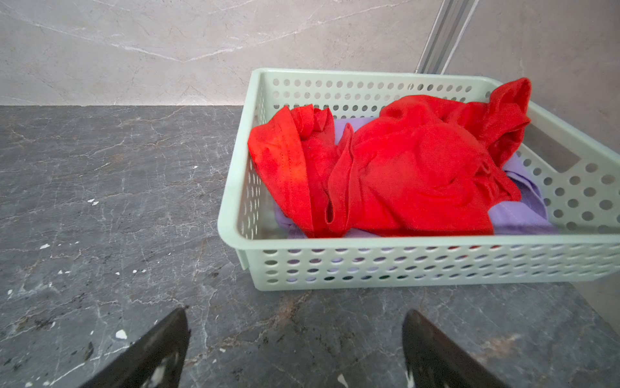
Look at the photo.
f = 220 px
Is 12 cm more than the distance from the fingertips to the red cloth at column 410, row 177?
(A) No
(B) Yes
A
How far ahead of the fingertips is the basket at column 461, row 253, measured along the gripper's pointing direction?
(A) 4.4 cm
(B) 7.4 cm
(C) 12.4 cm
A
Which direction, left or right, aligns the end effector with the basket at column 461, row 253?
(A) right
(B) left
A
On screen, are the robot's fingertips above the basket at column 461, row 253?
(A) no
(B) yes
A
